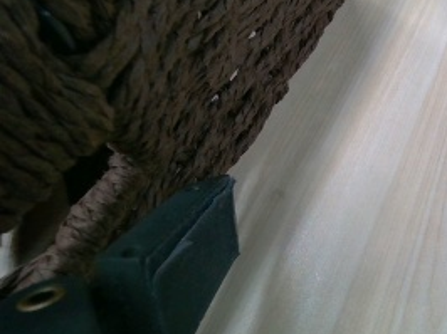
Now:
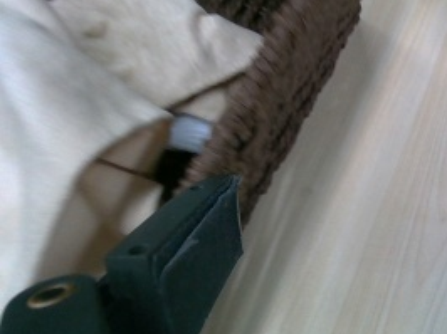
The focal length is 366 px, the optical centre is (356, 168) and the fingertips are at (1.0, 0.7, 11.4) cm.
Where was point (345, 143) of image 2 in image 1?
[331, 133]
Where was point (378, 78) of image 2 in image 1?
[376, 57]
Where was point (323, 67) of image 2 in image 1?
[301, 39]
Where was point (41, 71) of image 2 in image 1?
out of view
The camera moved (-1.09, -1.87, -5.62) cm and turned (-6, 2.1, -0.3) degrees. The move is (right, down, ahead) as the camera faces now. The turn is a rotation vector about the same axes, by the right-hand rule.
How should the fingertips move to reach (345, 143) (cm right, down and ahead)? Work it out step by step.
Same point in image 1: (331, 133)
Lens distortion: small
Corrected for the turn = (331, 133) rotated by (6, -2.1, 0.3) degrees = (317, 93)
Shift in y = 93 - 143 = -50 px
Pixels from centre = 93 - 168 = -75 px
Depth = (focal length · move down - pixels from centre · move ahead) / shift = (366 · (-1.87) - (-75) · (-5.62)) / (-50) = (-684.42 - 421.5) / (-50) = -1105.92 / (-50) = 22.1 cm
Right of the camera = (x - centre x) · depth / focal length = (345 - 356) · 22.1 / 366 = -0.7 cm
Down from the camera = (y - centre y) · depth / focal length = (143 - 168) · 22.1 / 366 = -1.5 cm
From the fingertips = (right, down, depth) - fingertips = (-0.7, -1.5, 22.1) - (1.0, 0.7, 11.4) = (-1.7, -2.2, 10.7) cm
Would closing now pinch that exact spot? no
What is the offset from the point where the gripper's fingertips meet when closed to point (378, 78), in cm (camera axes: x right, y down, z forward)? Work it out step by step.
Same point in image 1: (376, 57)
Lens distortion: small
Corrected for the turn = (376, 57) rotated by (6, -2.1, 0.3) degrees = (364, 14)
Shift in y = 14 - 78 = -64 px
Pixels from centre = 14 - 168 = -154 px
Depth = (focal length · move down - pixels from centre · move ahead) / shift = (366 · (-1.87) - (-154) · (-5.62)) / (-64) = (-684.42 - 865.48) / (-64) = -1549.9 / (-64) = 24.2 cm
Right of the camera = (x - centre x) · depth / focal length = (378 - 356) · 24.2 / 366 = 1.5 cm
Down from the camera = (y - centre y) · depth / focal length = (78 - 168) · 24.2 / 366 = -6.0 cm
From the fingertips = (right, down, depth) - fingertips = (1.5, -6.0, 24.2) - (1.0, 0.7, 11.4) = (0.5, -6.7, 12.8) cm
Would closing now pinch that exact spot? no
